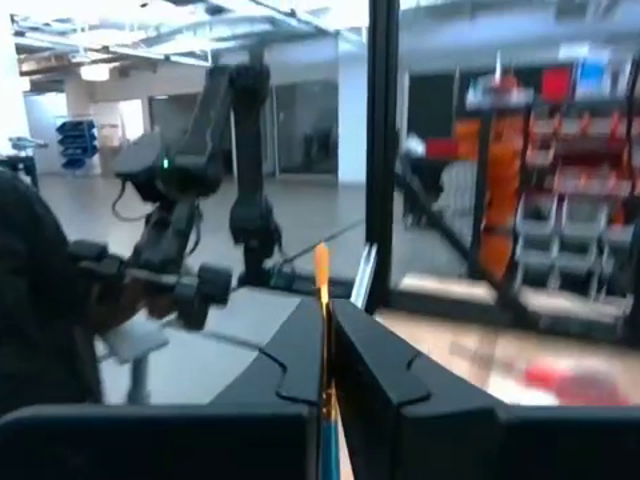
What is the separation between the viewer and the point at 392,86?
0.621 metres

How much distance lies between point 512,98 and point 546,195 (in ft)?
1.658

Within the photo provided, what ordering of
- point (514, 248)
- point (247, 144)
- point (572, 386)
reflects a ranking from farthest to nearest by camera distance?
point (514, 248) > point (247, 144) > point (572, 386)

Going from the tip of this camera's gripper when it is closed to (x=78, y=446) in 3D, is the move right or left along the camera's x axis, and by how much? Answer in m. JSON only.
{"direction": "left", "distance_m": 0.020}

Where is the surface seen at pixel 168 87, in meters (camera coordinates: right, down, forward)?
(-1.601, -1.609, 4.392)

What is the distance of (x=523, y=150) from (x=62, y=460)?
244.8cm

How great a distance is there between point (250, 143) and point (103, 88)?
443.5 centimetres

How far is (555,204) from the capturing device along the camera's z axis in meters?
2.126

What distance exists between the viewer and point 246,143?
72.7 centimetres

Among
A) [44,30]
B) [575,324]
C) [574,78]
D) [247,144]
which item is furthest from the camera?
[44,30]

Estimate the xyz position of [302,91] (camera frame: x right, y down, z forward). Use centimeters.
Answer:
(-21.3, -165.1, 477.4)

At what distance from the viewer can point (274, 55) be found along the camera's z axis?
4667mm

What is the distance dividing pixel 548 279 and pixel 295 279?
1815 millimetres

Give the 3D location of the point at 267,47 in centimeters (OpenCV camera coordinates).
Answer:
(-58.5, -210.3, 465.0)

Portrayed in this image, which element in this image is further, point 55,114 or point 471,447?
point 55,114

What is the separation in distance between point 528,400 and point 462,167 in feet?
7.221

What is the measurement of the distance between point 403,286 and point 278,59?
14.581 ft

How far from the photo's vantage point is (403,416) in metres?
0.057

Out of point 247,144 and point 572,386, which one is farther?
point 247,144

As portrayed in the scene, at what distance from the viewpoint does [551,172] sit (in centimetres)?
213.5

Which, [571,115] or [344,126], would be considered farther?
[344,126]

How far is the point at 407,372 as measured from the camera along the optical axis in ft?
0.222

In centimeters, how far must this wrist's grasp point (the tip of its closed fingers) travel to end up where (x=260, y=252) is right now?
69.0

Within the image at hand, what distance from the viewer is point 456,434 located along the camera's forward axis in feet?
0.144

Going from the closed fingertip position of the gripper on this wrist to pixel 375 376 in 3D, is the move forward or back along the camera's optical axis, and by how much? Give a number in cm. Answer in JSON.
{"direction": "back", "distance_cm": 4.2}

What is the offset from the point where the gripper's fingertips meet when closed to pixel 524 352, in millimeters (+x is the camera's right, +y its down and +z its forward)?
(264, 128, 471)

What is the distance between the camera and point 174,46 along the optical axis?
434.6 centimetres
